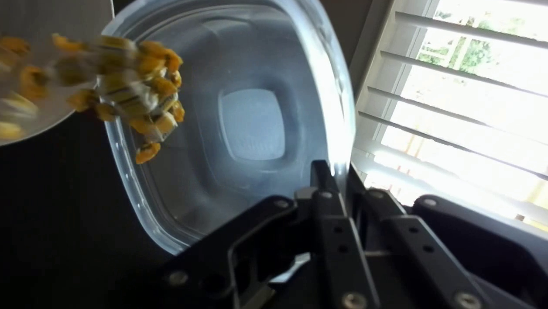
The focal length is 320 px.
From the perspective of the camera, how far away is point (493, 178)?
0.764 meters

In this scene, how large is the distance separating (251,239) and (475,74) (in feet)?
2.595

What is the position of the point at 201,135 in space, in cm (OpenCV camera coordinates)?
(-5.4, -1.4, 23.9)

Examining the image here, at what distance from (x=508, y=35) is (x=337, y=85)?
72.8cm

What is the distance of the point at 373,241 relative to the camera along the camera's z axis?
11.4 centimetres

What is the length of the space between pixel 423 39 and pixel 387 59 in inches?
3.39

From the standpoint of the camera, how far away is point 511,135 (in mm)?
720

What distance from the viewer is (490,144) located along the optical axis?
0.741 m

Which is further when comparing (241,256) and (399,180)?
(399,180)

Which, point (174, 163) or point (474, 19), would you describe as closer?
point (174, 163)

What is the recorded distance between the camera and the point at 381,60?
748mm

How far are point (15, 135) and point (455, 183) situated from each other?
84.5 centimetres

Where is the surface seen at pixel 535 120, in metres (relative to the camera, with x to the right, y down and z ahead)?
(0.576, -0.074, 0.703)

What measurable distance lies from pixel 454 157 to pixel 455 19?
1.029ft

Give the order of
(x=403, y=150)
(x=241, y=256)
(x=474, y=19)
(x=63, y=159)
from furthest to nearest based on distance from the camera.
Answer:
(x=403, y=150), (x=474, y=19), (x=63, y=159), (x=241, y=256)

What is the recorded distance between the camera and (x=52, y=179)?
337mm

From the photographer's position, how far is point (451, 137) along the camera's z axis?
758mm

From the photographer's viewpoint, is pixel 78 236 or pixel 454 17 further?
pixel 454 17

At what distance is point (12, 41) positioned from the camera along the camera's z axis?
0.820 ft

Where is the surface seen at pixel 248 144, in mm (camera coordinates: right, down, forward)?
(-19, -7, 232)

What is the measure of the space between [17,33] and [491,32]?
808mm

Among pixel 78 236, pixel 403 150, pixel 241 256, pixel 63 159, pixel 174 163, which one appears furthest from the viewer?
pixel 403 150

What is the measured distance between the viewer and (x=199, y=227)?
0.233 metres
